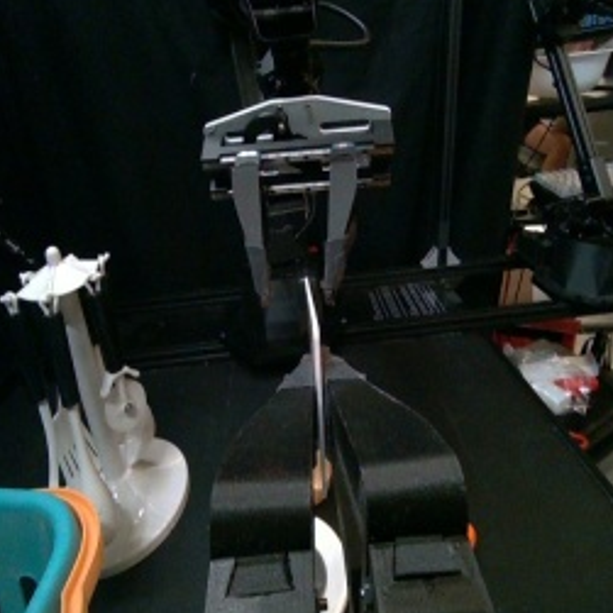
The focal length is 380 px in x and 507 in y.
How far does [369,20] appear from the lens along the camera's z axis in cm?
87.6

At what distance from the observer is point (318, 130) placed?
0.262 meters

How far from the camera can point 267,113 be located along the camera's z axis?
0.873ft

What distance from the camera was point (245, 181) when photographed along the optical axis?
0.869 feet

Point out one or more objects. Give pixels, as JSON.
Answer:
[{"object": "white utensil stand", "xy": [96, 411]}]

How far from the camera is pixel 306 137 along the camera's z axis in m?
0.263

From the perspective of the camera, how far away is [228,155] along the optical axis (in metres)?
0.271
